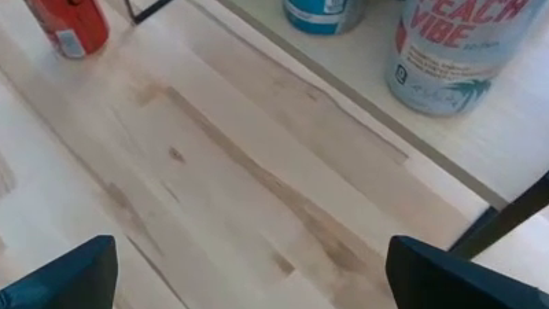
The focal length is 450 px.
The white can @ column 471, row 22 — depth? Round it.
Maybe 20 centimeters.
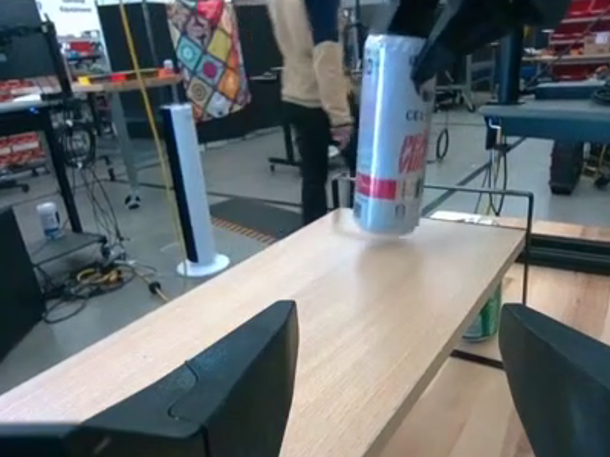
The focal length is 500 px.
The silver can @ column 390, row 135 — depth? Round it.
Maybe 37 centimeters.
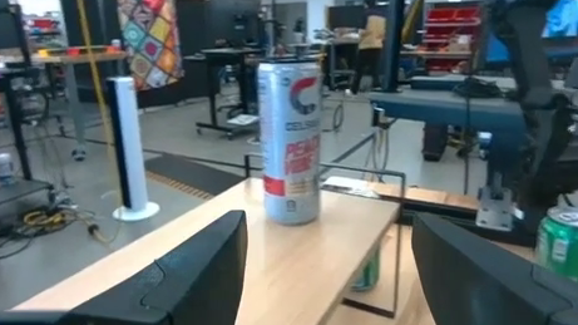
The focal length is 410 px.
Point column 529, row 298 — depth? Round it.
Maybe 6 centimeters.
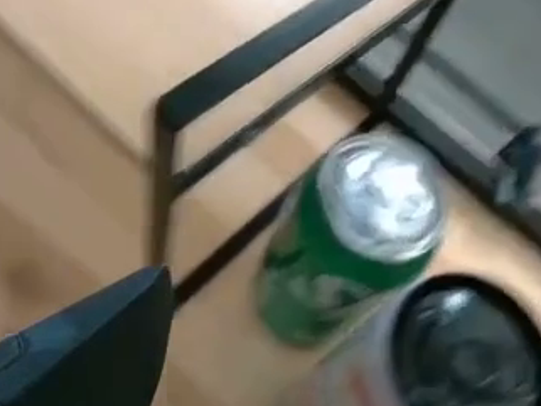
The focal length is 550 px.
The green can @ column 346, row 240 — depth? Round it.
Maybe 20 centimeters.
